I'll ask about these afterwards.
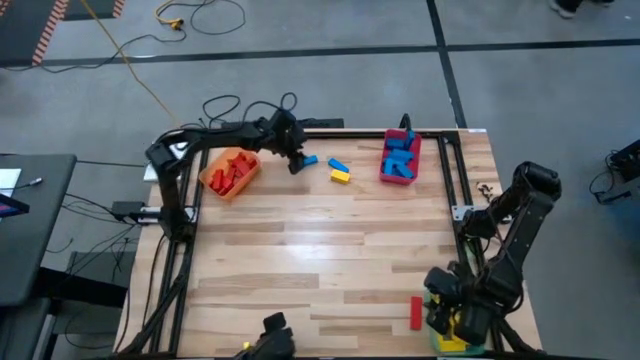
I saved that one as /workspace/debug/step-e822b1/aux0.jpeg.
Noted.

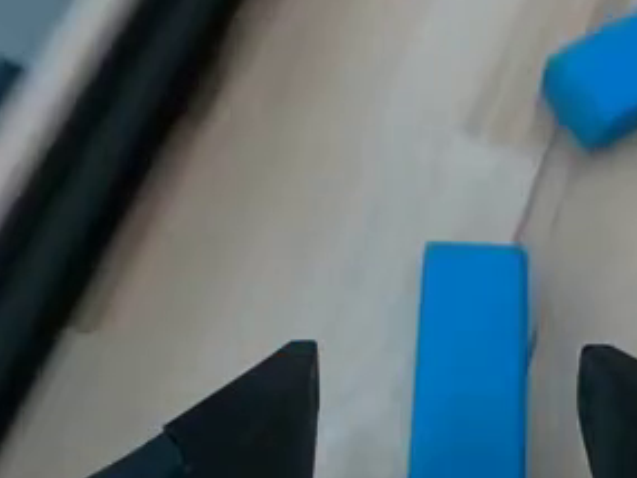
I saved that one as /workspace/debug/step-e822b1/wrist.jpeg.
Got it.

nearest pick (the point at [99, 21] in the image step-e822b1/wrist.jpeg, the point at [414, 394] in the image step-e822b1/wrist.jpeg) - The point at [414, 394] in the image step-e822b1/wrist.jpeg.
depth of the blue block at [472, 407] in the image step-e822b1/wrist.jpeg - 15.5 cm.
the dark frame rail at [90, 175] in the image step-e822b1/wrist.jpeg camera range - 18.3 cm.
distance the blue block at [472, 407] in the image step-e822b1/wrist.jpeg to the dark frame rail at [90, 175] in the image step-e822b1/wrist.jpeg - 10.7 cm.
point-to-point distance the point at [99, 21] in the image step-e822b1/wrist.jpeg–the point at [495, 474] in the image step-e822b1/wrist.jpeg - 15.3 cm.
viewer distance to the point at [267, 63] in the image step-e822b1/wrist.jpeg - 20.9 cm.
